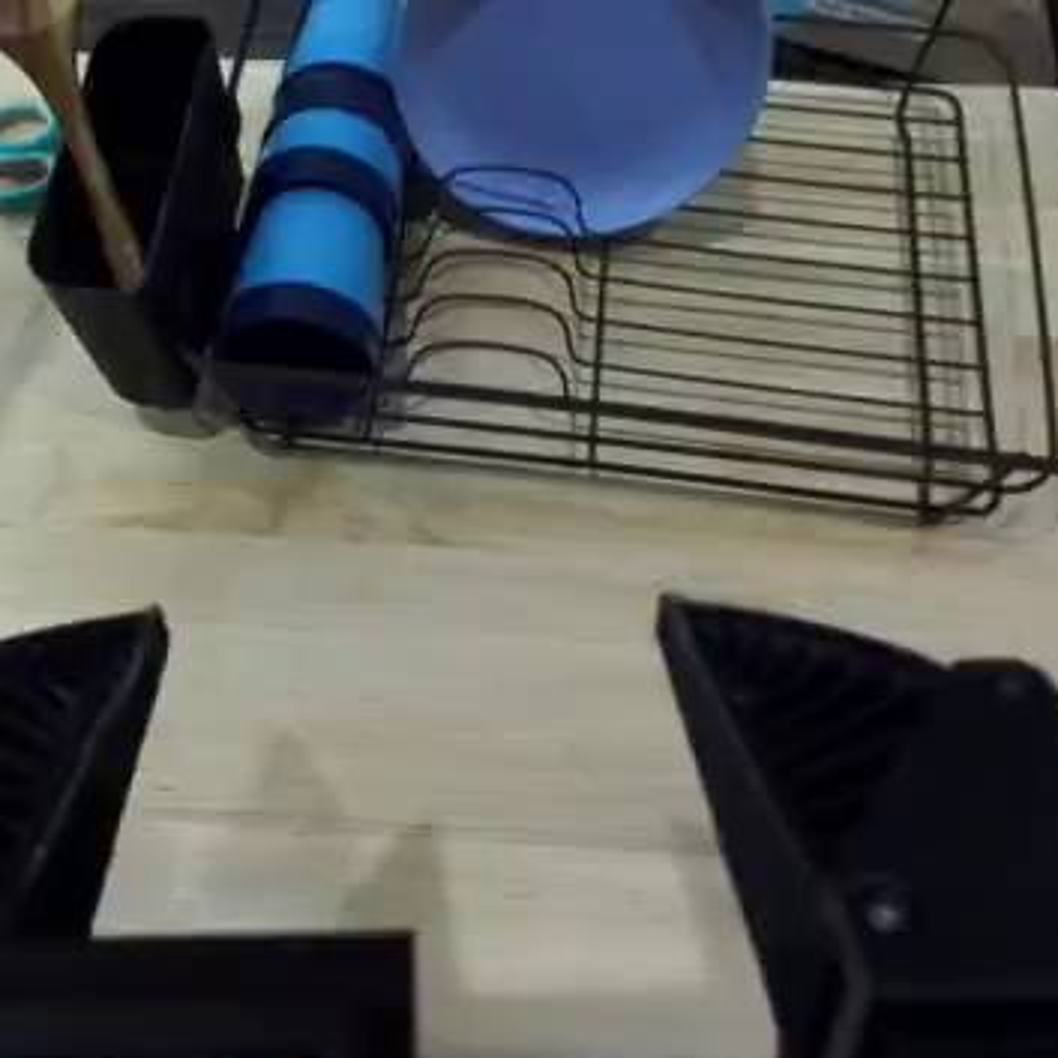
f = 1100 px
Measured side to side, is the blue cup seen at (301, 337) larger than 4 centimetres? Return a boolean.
True
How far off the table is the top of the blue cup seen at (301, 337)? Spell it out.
Ten centimetres.
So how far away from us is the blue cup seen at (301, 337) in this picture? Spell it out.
Fifty-one centimetres.
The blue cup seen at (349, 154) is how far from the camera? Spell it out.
Fifty-two centimetres.
